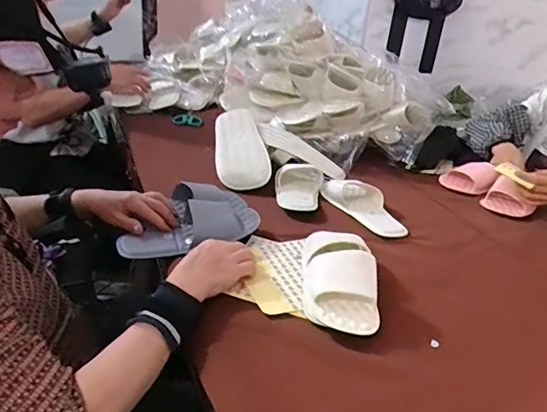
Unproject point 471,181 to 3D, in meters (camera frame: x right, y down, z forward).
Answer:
(0.458, -0.056, 1.070)

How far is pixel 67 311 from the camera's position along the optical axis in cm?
69.4

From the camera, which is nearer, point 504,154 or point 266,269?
point 266,269

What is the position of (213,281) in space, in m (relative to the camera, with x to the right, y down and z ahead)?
(-0.082, 0.104, 0.633)

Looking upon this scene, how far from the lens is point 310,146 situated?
1104mm

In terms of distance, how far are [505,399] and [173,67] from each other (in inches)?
51.72

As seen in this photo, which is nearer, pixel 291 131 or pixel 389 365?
pixel 389 365

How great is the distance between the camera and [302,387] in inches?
20.23

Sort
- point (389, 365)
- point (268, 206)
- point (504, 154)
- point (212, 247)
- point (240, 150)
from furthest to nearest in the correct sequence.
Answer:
1. point (504, 154)
2. point (240, 150)
3. point (268, 206)
4. point (212, 247)
5. point (389, 365)

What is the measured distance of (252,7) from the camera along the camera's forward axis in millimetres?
1645

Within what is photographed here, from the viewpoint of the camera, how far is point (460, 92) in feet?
8.374

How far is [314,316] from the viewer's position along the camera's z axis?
2.009ft

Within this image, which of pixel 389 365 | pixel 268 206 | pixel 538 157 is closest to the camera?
pixel 389 365

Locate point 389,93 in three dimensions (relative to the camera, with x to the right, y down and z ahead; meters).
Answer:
(0.302, -0.294, 1.203)

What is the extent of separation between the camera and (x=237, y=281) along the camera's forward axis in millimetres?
661

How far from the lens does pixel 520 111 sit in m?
1.281

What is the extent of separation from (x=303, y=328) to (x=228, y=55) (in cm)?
104.7

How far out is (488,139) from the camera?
1199 mm

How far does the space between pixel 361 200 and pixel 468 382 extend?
43.2 cm

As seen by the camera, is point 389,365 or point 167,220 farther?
point 167,220

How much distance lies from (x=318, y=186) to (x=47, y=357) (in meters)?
0.605

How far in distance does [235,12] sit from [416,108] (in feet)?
2.580

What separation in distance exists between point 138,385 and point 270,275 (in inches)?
9.62
